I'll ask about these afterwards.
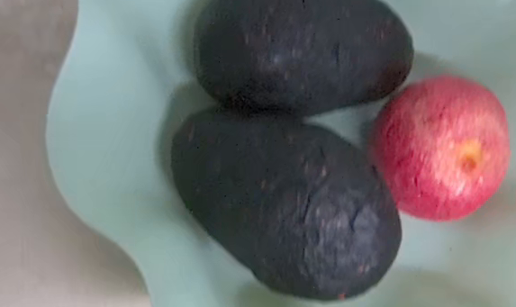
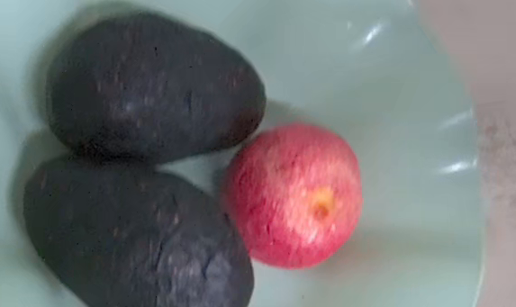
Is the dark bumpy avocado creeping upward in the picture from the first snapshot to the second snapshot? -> No.
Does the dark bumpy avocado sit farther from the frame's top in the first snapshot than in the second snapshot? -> No.
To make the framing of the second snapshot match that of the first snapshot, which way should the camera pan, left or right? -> Left.
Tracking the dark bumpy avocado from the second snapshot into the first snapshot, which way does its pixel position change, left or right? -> Right.
